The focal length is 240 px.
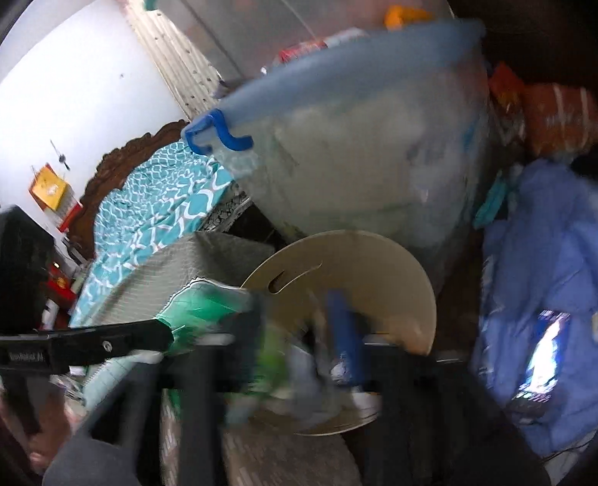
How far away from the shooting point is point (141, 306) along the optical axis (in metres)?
0.357

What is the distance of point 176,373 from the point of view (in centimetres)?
5.8

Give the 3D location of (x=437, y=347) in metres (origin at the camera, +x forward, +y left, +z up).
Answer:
(0.294, -0.213, -0.162)

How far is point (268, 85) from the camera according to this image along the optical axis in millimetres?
137

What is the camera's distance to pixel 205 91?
4.603 ft

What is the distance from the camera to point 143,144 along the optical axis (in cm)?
176.9

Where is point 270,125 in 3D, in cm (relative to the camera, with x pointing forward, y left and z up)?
(19.9, 2.6, 10.9)

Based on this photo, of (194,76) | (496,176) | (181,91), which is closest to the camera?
(496,176)

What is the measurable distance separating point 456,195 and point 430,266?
9.6cm

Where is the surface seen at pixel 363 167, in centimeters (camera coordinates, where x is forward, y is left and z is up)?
(17.9, -5.2, 6.1)

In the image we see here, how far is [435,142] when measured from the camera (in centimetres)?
15.4

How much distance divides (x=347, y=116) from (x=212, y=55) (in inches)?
11.25

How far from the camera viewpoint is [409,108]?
0.409 ft

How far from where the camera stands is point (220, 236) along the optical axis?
50.2cm

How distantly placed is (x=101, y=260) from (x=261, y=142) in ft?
4.290

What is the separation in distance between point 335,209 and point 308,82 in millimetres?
147

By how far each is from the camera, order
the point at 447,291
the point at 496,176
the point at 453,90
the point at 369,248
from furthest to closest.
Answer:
the point at 496,176, the point at 447,291, the point at 369,248, the point at 453,90

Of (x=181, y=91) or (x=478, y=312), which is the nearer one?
(x=478, y=312)

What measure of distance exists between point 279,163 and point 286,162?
0.013 meters

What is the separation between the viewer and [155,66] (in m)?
1.545

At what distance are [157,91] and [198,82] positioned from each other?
2.609ft

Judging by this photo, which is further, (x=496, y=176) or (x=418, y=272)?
(x=496, y=176)

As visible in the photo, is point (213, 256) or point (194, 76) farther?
point (194, 76)
